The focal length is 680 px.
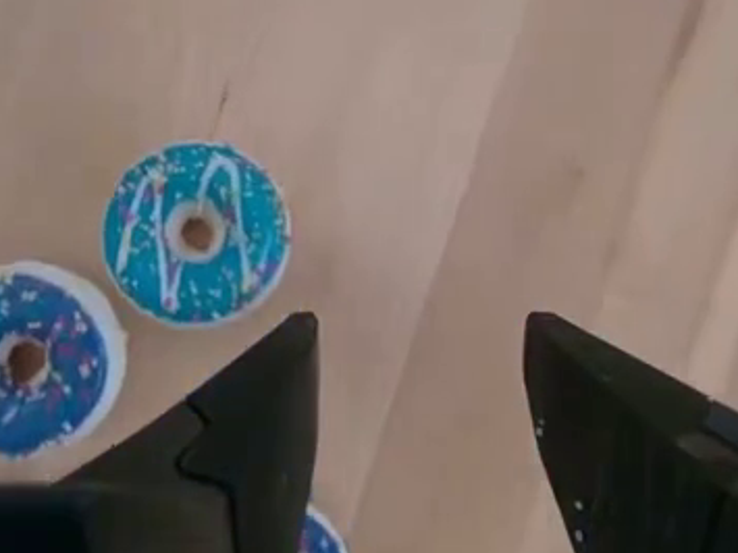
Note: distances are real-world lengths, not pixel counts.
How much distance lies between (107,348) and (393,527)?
94 millimetres

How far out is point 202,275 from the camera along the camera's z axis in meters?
0.17

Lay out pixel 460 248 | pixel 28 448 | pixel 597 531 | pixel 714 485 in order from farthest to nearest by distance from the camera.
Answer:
pixel 460 248 > pixel 28 448 > pixel 597 531 > pixel 714 485

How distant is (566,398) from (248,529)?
4.3cm

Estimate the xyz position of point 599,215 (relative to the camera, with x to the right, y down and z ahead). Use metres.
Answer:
(0.069, -0.019, 0.203)

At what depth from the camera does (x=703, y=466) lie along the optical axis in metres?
0.06

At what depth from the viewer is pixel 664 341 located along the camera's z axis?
207 millimetres

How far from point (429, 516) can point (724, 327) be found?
10.7 cm

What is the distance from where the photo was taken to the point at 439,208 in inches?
7.73

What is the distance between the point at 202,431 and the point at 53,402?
0.12 metres

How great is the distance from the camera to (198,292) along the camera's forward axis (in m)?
0.17

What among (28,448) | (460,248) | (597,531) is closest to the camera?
(597,531)

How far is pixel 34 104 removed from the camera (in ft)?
0.59

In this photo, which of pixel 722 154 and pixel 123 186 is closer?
pixel 123 186

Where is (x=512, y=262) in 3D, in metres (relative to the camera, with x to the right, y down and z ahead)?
(0.042, -0.004, 0.200)

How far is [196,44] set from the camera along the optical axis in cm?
18.7

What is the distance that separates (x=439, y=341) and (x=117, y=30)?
0.420 feet

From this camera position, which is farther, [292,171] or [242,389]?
[292,171]

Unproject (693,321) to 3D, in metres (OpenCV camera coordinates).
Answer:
(0.098, 0.013, 0.208)

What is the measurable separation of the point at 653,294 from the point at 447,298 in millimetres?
64

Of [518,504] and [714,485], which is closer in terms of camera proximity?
[714,485]

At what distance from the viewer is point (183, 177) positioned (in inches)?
6.74

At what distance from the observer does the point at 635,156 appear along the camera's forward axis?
205 mm
